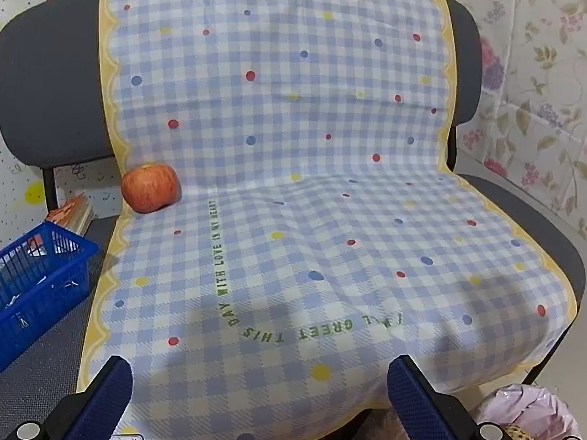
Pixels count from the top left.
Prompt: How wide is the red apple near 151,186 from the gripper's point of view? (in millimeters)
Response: About 80mm across.

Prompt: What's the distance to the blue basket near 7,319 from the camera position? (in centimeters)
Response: 22.7cm, roughly.

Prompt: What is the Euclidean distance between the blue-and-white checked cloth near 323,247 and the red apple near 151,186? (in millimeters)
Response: 239mm

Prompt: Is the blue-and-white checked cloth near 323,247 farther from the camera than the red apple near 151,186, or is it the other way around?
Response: That would be the red apple.

